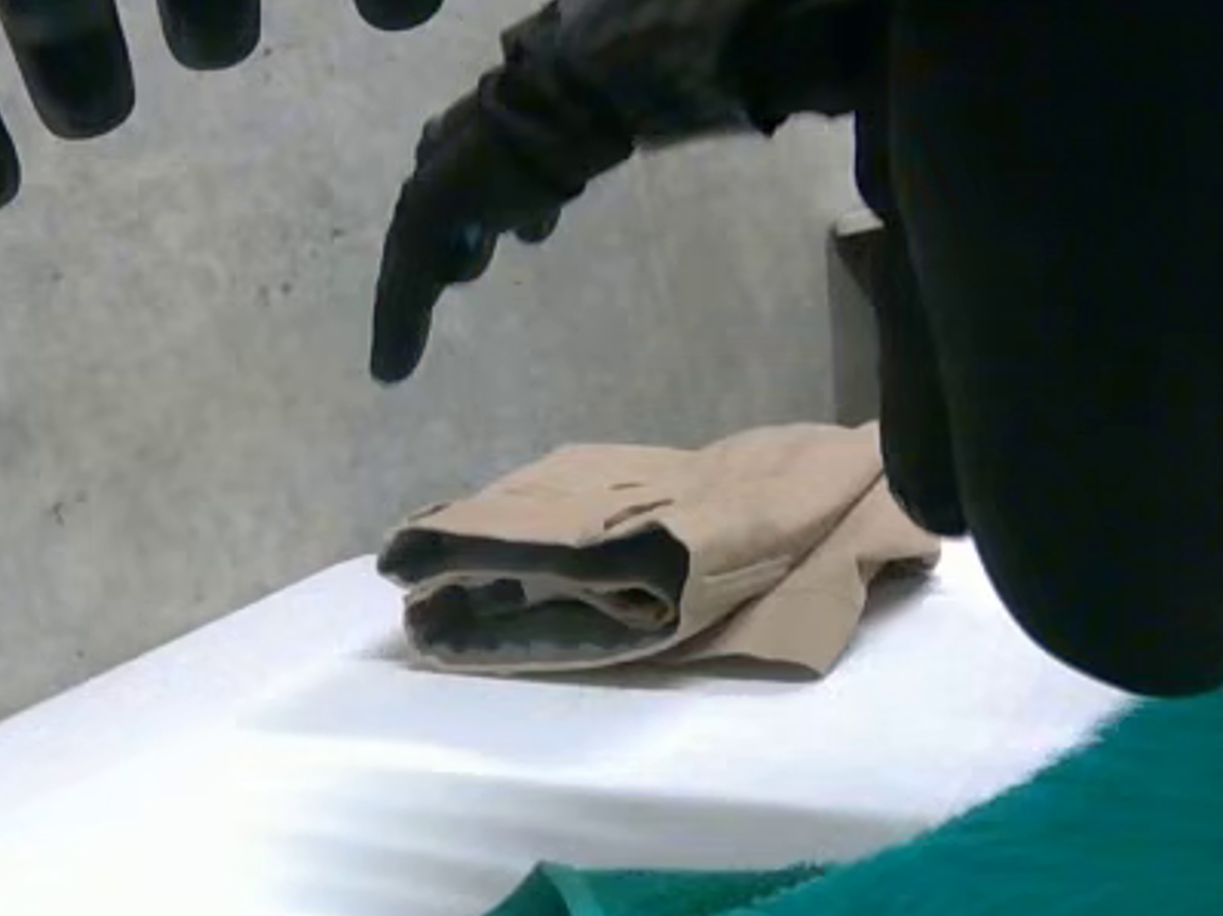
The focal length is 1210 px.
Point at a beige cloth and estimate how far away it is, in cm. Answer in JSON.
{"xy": [743, 546], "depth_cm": 46.6}
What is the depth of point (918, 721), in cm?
39.3
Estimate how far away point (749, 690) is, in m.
0.45
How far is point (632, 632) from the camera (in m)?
0.50
